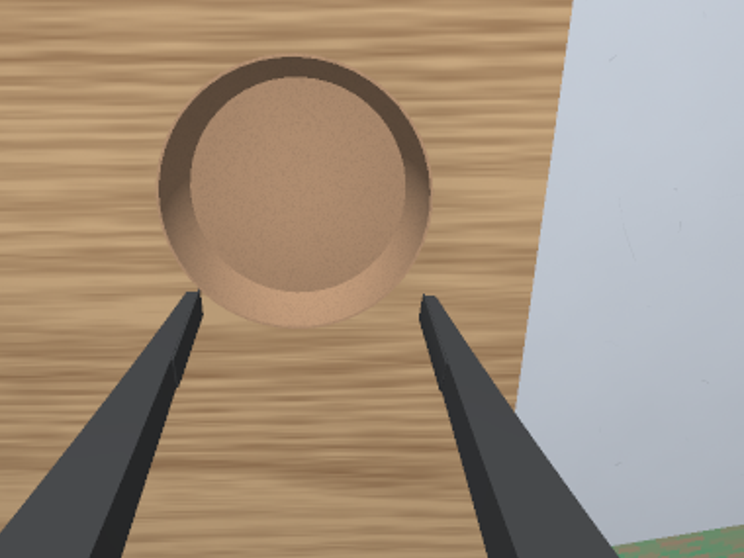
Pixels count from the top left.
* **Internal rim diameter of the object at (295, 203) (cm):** 10.8 cm
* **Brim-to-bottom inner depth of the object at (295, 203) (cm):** 2.7 cm
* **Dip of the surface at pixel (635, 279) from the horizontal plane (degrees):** 0 degrees
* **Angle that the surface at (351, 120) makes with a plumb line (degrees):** 90 degrees
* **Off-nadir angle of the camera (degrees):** 21 degrees
